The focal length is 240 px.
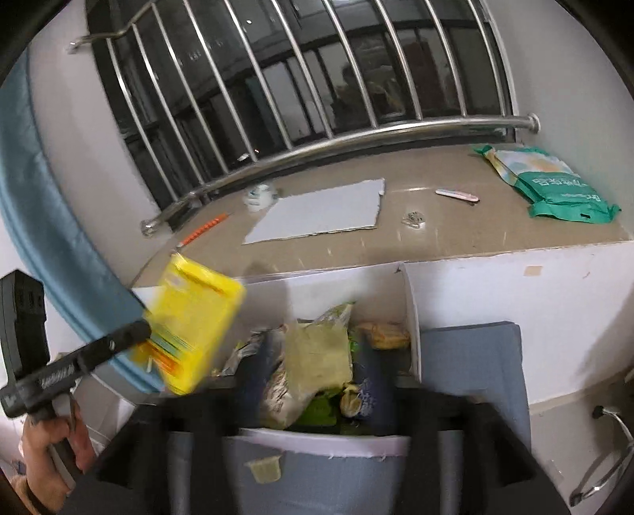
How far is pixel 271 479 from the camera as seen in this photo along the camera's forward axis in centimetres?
21.4

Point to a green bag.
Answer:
(555,186)

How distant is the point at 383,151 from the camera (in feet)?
2.225

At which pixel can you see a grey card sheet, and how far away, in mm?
[321,214], 448 mm

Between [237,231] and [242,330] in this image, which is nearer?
[242,330]

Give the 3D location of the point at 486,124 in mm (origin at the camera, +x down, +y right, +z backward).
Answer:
(-390, 452, -424)

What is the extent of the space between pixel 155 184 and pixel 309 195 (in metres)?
0.603

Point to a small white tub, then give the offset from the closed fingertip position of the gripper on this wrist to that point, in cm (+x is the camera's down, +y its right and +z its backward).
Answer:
(258,196), offset (-23.1, -13.8, -45.6)

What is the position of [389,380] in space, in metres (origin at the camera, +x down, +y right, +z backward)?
(0.040, 0.029, -0.082)

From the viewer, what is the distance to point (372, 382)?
0.277ft

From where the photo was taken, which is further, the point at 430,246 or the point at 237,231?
the point at 237,231

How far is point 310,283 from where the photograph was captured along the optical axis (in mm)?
330

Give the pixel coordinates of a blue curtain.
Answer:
(52, 206)

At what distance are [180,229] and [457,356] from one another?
89.0 centimetres

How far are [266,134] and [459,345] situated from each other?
0.742 meters

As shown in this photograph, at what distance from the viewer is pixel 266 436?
0.188 meters

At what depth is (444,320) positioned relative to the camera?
31.5cm

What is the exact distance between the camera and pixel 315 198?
1.727 feet

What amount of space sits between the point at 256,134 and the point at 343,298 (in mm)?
618

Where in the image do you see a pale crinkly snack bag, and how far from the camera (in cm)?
(313, 365), 26.8 cm

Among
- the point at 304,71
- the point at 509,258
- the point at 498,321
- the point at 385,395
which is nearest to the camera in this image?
the point at 385,395

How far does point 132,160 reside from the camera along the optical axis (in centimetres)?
60.5
